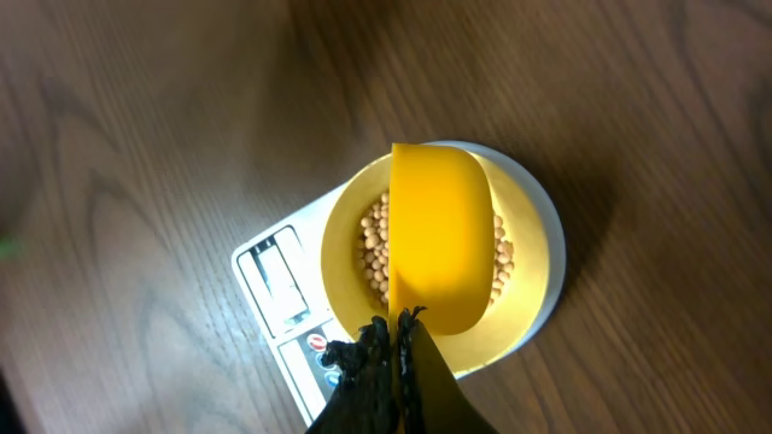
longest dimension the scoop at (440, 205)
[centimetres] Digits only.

5.8

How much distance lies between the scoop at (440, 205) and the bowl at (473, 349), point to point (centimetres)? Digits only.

12.4

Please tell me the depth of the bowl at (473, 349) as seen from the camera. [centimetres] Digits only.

20.8

